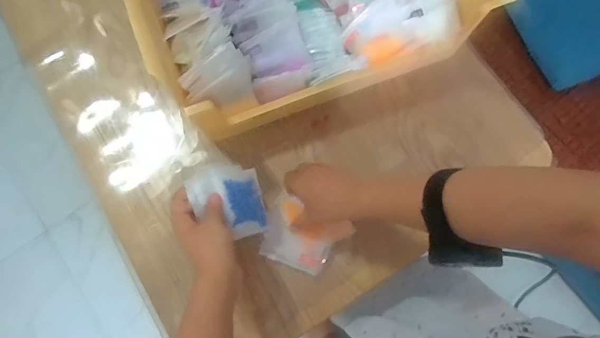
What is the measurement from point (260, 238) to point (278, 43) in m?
0.270

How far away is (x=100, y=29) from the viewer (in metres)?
0.670

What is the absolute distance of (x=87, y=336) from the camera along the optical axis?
4.161 feet

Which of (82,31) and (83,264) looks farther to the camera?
(83,264)

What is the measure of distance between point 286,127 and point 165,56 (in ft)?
0.638

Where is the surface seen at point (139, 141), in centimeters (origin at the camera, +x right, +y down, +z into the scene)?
(-23.7, -4.0, 62.2)

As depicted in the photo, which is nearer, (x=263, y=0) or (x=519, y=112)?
(x=263, y=0)

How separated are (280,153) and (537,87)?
0.677 meters

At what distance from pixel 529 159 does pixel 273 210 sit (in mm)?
367

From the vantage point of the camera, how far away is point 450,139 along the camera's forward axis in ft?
2.032

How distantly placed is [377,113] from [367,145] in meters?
0.054

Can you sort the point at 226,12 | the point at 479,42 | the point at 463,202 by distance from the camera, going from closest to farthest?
1. the point at 463,202
2. the point at 226,12
3. the point at 479,42

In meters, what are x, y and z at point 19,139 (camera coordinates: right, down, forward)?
(-1.017, -0.106, 1.530)

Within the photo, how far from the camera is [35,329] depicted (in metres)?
1.281

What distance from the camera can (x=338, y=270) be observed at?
1.840 ft

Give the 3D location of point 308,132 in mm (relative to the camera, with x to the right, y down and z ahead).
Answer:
(13, -53, 623)

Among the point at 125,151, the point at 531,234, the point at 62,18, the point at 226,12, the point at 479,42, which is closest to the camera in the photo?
the point at 531,234

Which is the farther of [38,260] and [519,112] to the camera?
[38,260]

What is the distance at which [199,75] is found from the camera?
0.530 metres

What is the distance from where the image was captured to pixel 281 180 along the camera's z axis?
1.956ft

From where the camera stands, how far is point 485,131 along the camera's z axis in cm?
62.0

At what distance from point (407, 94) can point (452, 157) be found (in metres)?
0.120

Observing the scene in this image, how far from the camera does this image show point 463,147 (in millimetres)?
614
